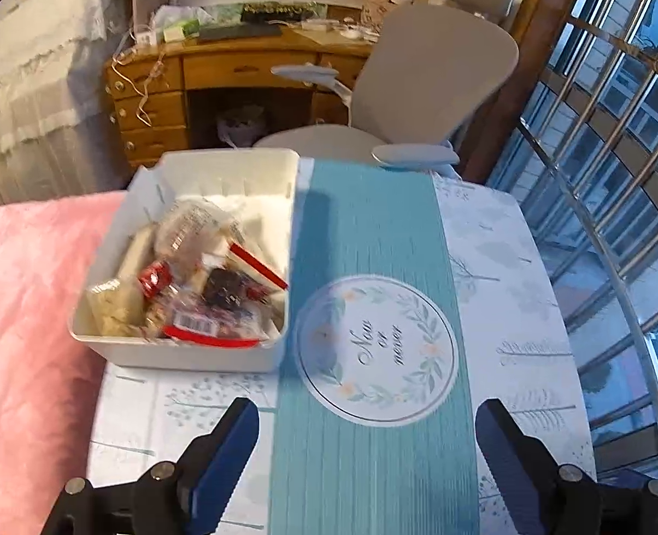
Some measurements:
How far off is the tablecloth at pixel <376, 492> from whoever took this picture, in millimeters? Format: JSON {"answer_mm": 288}
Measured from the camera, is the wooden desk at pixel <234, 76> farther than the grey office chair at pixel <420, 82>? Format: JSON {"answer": true}
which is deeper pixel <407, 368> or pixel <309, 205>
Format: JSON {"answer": "pixel <309, 205>"}
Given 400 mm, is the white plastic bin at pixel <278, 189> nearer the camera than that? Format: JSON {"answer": false}
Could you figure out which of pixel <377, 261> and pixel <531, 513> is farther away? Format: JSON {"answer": "pixel <377, 261>"}
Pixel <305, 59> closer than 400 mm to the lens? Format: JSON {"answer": false}
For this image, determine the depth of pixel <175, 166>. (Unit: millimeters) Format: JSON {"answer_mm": 487}
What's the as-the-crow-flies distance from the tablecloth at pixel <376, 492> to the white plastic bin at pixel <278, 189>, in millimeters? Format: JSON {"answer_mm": 453}
